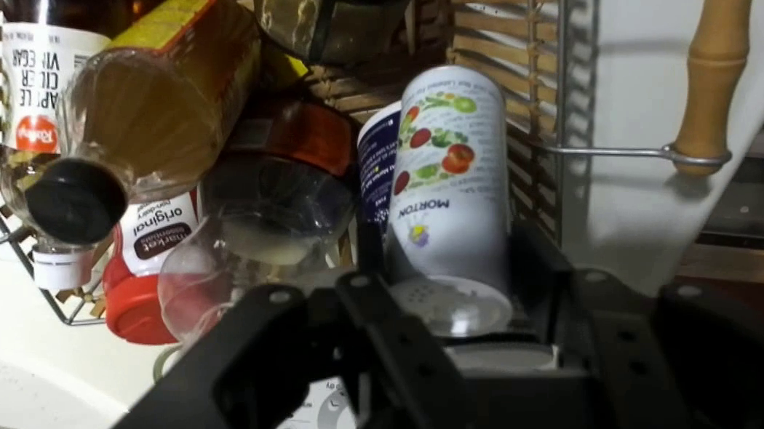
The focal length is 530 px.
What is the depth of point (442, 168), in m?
0.171
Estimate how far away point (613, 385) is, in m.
0.083
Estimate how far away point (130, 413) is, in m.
0.085
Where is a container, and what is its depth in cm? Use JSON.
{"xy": [447, 216], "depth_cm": 16.1}
